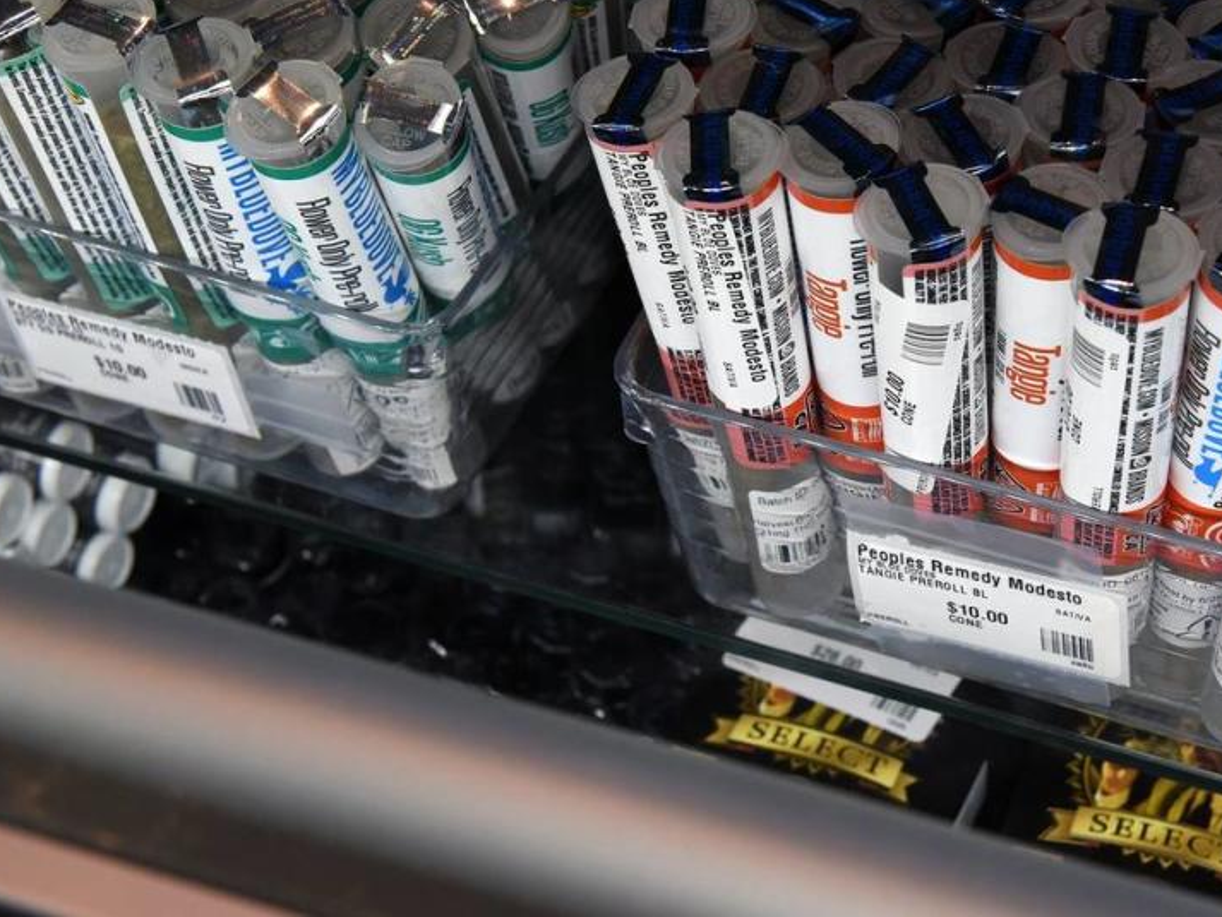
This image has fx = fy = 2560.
Taking its longest dimension, the price tag located at (989, 607) measures about 4.9 centimeters.
